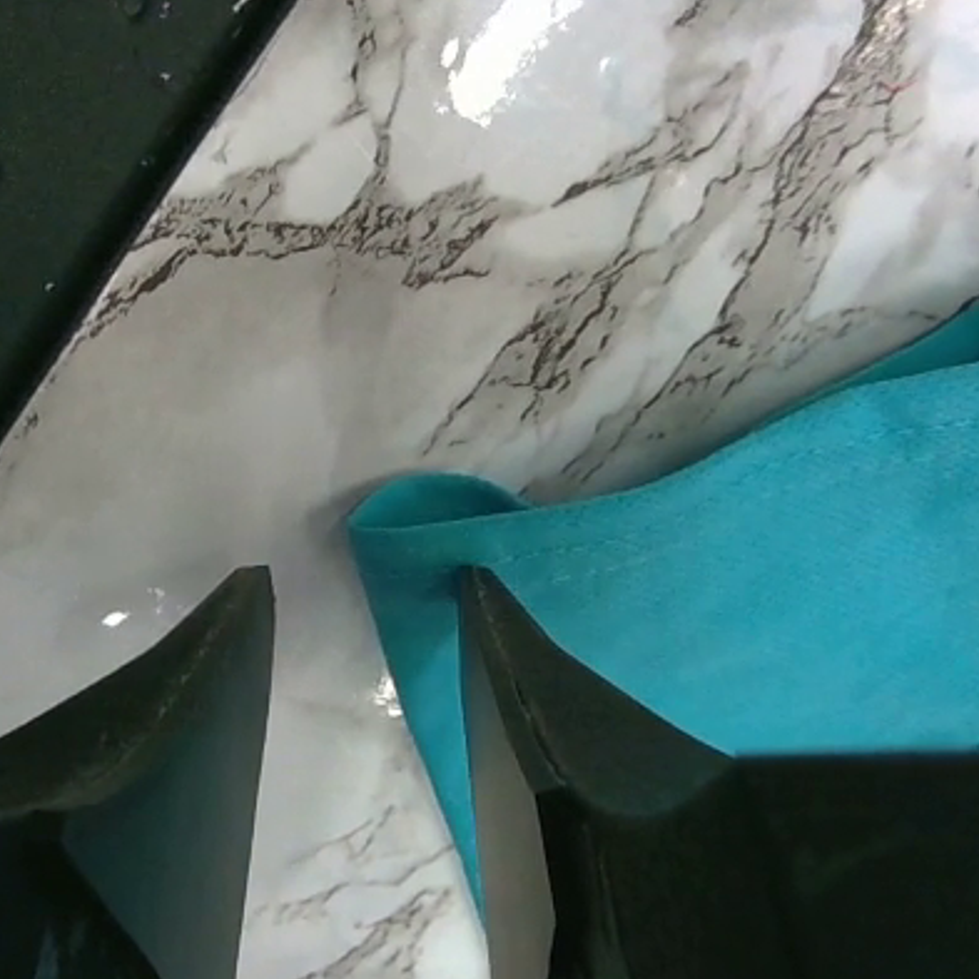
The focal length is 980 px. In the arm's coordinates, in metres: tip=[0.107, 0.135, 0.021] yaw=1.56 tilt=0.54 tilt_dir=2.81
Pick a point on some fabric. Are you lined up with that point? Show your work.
Fabric: pixel (940, 561)
Going straight down, the gripper lands at: (355, 567)
Gap right in the image ~ 0.097 m
Gap up in the image ~ -0.004 m
Image right, in the arm's axes = (cos(yaw), sin(yaw)) = (cos(1.56), sin(1.56)) = (0.011, 1.000)
Image up, in the arm's axes = (-sin(yaw), cos(yaw)) = (-1.000, 0.011)
Move = gap right * image right + gap up * image up = 0.097 * (0.011, 1.000) + (-0.004) * (-1.000, 0.011) = (0.005, 0.097) m
Target = tip + move = (0.107, 0.135) + (0.005, 0.097) = (0.112, 0.232) m
Distance to move = sqrt(0.005**2 + 0.097**2) = 0.097 m
Lined up (within 0.02 m)? 0.097 >= 0.02, so no
